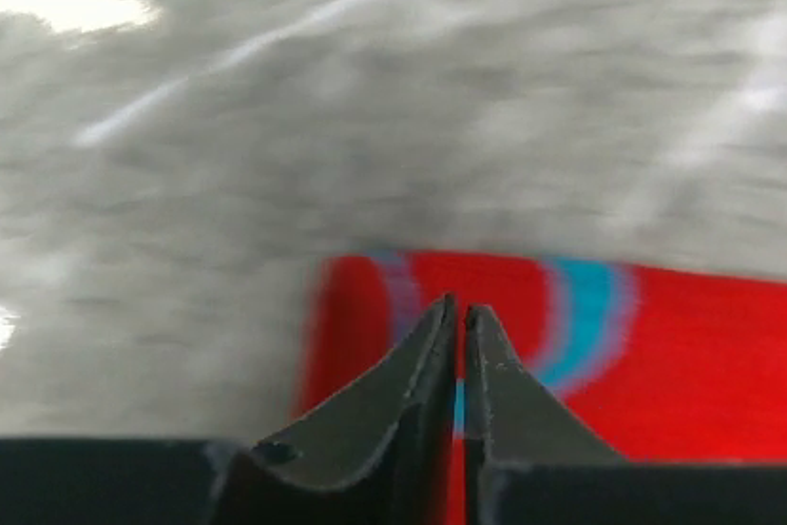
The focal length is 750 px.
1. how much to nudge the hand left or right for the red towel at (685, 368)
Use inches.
right by 2.4
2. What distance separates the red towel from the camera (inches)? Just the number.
8.5
